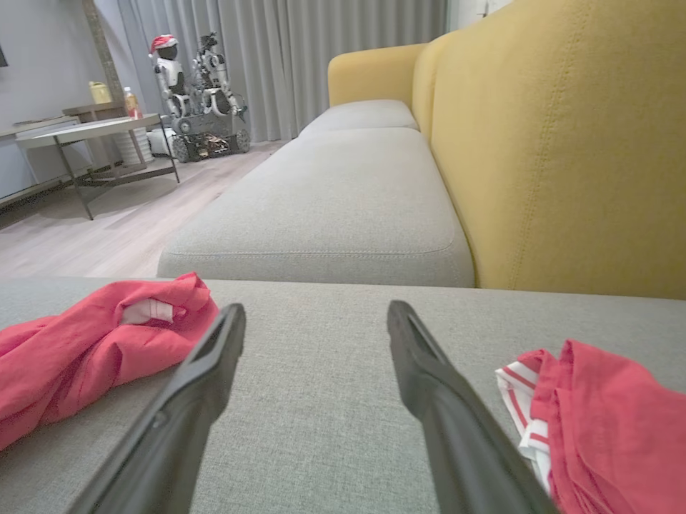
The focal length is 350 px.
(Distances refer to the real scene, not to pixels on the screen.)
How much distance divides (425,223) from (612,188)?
0.254 meters

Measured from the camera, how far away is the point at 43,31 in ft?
8.256

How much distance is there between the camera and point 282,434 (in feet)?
0.713

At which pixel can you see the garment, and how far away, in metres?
(26, 378), 0.201 metres

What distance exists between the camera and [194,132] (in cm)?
315.4

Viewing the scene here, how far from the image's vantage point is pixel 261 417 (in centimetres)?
22.9

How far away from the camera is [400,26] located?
3224mm

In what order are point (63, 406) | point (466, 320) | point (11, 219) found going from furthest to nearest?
point (11, 219), point (466, 320), point (63, 406)

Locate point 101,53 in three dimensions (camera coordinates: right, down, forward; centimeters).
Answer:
(-203.9, -173.1, 289.5)

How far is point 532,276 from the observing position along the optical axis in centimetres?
49.3

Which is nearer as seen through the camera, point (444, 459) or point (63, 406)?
point (444, 459)

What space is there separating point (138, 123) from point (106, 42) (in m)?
1.598

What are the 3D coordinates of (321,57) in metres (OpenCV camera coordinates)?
(-0.209, -1.841, 3.387)

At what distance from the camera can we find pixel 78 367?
9.02 inches

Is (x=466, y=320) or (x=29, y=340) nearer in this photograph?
(x=29, y=340)

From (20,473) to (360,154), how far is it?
0.955m

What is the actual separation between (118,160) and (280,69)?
174.4cm

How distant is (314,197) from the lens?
705 mm
